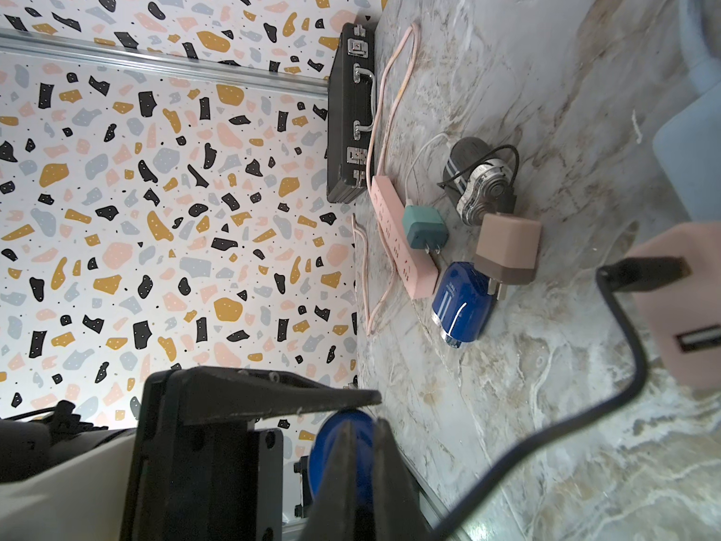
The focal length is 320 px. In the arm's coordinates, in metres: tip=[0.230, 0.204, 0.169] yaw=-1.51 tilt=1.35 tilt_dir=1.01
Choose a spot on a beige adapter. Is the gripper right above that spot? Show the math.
Beige adapter: at (509, 251)
Going straight down, the gripper lands at: (719, 400)
Offset right in the image ≈ -0.090 m
Offset up in the image ≈ 0.073 m
Image right, in the arm's axes = (cos(yaw), sin(yaw)) = (cos(-1.51), sin(-1.51)) = (0.061, -0.998)
Image up, in the arm's axes = (-sin(yaw), cos(yaw)) = (0.998, 0.061)
Move = offset right × image right + offset up × image up = -0.090 × (0.061, -0.998) + 0.073 × (0.998, 0.061) = (0.067, 0.094) m
Target = tip + move = (0.230, 0.204) + (0.067, 0.094) = (0.297, 0.298) m
Distance to move = √(0.067² + 0.094²) = 0.115 m
Lined up (within 0.02 m)? 0.115 ≥ 0.02, so no
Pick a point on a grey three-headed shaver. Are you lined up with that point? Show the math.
Grey three-headed shaver: at (477, 182)
Going straight down, the gripper lands at: (719, 400)
Offset right in the image ≈ -0.111 m
Offset up in the image ≈ 0.127 m
Image right, in the arm's axes = (cos(yaw), sin(yaw)) = (cos(-1.51), sin(-1.51)) = (0.061, -0.998)
Image up, in the arm's axes = (-sin(yaw), cos(yaw)) = (0.998, 0.061)
Move = offset right × image right + offset up × image up = -0.111 × (0.061, -0.998) + 0.127 × (0.998, 0.061) = (0.120, 0.119) m
Target = tip + move = (0.230, 0.204) + (0.120, 0.119) = (0.350, 0.323) m
Distance to move = √(0.120² + 0.119²) = 0.169 m
Lined up (within 0.02 m)? 0.169 ≥ 0.02, so no
